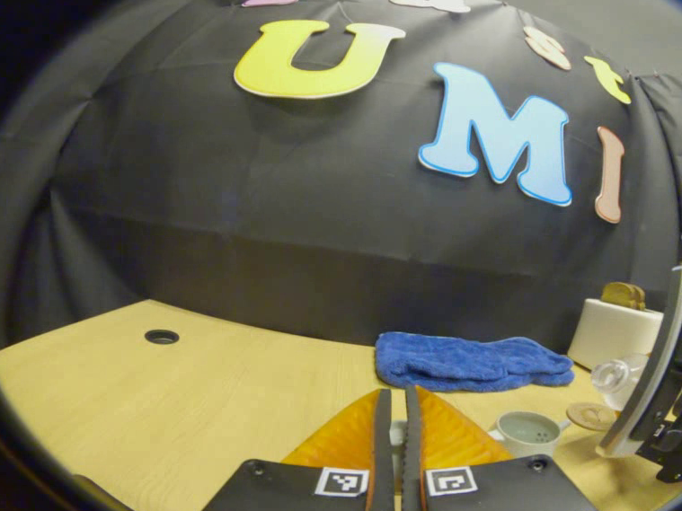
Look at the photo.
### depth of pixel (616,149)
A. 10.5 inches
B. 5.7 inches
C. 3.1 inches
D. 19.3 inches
D

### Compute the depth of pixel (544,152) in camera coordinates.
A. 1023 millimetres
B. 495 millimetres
B

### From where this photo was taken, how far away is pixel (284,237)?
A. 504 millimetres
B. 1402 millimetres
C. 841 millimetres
A

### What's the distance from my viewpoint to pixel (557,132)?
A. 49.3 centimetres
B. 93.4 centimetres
A

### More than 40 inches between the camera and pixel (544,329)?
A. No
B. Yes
A

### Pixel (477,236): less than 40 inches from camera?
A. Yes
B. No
A

